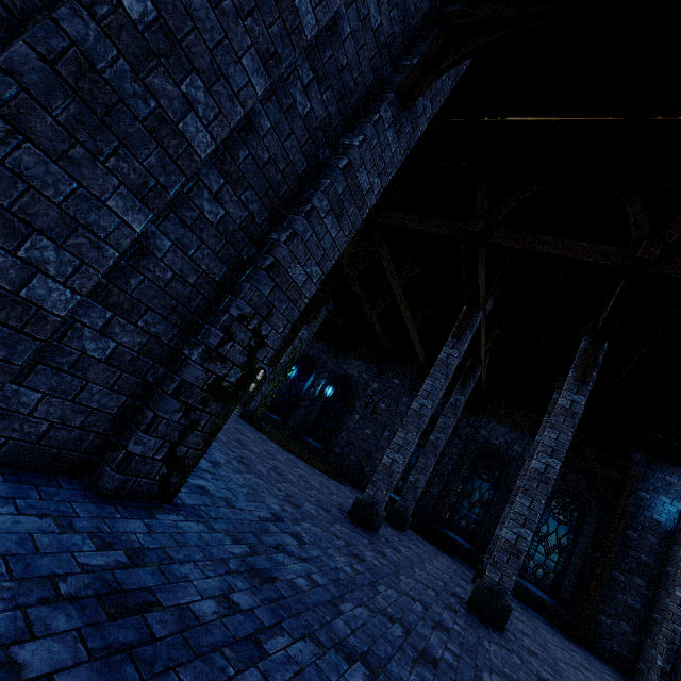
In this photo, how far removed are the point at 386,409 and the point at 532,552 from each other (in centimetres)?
815

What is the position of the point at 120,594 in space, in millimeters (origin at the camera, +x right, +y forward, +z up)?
(-1323, 2051, -1528)

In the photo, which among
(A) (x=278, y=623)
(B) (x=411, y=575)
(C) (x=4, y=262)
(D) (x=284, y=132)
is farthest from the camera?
(B) (x=411, y=575)

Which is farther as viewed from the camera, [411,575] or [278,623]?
[411,575]

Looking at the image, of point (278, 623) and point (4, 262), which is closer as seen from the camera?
point (4, 262)

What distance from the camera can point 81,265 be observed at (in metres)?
2.21

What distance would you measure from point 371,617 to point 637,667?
13.2 meters

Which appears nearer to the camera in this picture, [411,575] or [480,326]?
[411,575]

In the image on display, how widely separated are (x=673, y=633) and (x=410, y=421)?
32.2 ft

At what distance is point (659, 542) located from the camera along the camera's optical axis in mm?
11844

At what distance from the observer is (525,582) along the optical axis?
1265cm

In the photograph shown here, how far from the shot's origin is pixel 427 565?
856 cm

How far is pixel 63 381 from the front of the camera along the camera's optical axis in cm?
261

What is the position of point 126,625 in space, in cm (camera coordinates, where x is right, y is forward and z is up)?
(-118, 187, -157)

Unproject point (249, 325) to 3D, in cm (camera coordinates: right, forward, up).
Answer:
(-94, 352, 16)

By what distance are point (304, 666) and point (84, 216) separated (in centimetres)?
338

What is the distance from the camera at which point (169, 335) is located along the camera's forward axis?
3178mm

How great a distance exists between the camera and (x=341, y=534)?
6.42 meters

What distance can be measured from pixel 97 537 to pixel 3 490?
684 mm

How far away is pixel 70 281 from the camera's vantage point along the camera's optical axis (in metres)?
2.20

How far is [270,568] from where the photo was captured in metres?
3.49

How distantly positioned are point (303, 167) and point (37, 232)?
2574mm

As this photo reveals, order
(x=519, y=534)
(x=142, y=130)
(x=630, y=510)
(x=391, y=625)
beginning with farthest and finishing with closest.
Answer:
1. (x=630, y=510)
2. (x=519, y=534)
3. (x=391, y=625)
4. (x=142, y=130)
